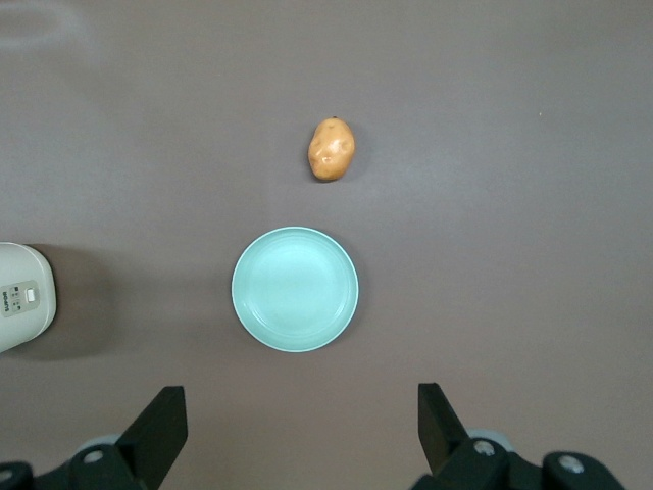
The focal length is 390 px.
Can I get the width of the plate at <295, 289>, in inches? About 7.8 inches
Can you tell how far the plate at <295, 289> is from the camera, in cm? About 63.1 centimeters
